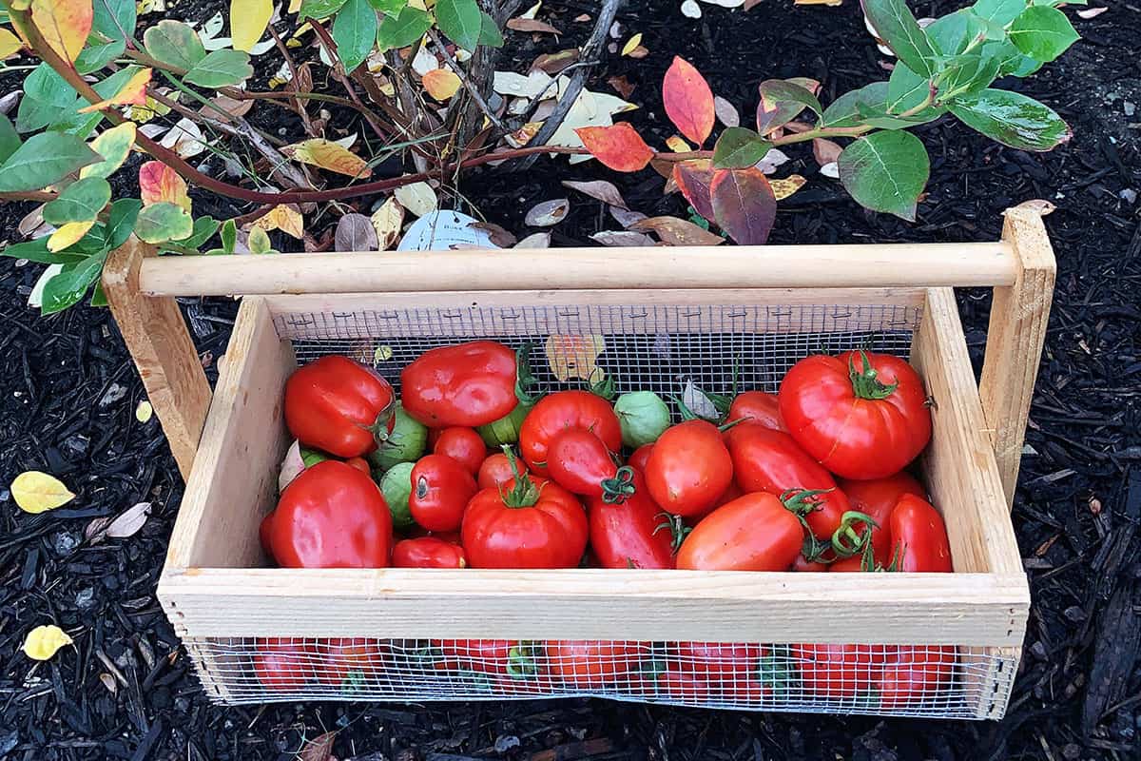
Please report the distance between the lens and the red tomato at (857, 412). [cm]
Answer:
It's 92.8cm away.
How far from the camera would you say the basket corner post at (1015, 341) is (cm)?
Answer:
Maybe 84.9cm.
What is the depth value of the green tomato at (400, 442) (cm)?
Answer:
101.7cm.
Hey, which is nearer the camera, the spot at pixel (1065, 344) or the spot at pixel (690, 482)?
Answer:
The spot at pixel (690, 482) is in front.
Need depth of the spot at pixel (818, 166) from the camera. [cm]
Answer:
That's 128.9cm.
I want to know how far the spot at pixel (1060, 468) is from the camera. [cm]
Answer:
That's 108.0cm.
